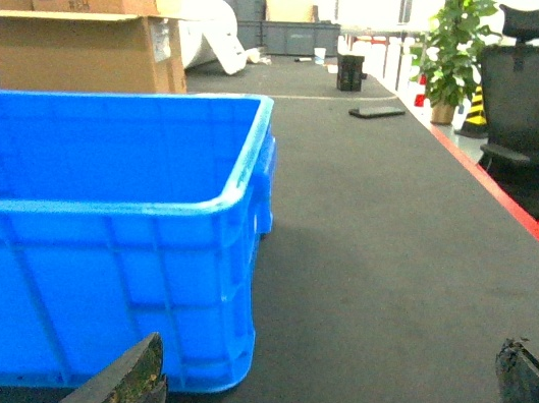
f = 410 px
Tell me whether the big blue crate at x=116, y=213 sits left of the fingers. Answer: Yes
Quick check: fingertips to the big blue crate at x=116, y=213, along the approach axis, how far? Write numbers in words. Answer: Fourteen centimetres
